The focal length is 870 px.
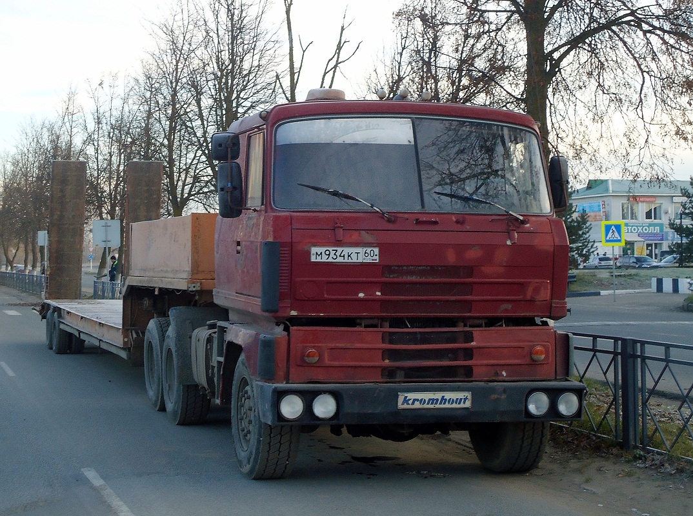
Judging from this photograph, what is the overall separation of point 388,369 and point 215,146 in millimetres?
2187

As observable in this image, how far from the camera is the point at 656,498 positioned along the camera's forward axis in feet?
19.2

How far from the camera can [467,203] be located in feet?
20.2

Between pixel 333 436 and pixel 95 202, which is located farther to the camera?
pixel 95 202

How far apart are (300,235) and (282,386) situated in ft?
3.29

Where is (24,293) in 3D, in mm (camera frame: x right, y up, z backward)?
(-17422, -1905, -47031)

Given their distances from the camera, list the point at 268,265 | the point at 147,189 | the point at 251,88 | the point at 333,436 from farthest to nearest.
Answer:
the point at 251,88, the point at 147,189, the point at 333,436, the point at 268,265

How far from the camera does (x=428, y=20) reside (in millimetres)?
12148

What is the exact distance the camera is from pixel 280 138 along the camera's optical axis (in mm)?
6172

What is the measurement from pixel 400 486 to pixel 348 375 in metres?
1.06

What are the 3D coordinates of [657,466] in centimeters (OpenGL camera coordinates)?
(234, -157, -655)

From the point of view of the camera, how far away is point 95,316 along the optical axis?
13031 mm

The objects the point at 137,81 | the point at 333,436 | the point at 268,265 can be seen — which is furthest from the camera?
the point at 137,81

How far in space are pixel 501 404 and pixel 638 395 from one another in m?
1.77

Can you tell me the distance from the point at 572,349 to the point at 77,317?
986 centimetres

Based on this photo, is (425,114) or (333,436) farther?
(333,436)

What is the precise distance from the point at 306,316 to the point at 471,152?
5.65 feet

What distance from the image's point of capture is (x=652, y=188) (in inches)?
483

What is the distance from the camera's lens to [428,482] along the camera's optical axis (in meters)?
6.38

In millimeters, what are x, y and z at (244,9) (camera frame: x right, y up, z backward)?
(-2663, 6517, -22750)

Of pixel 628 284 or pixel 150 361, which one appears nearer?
pixel 150 361

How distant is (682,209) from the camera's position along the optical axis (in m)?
61.8

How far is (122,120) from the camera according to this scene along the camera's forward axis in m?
36.4
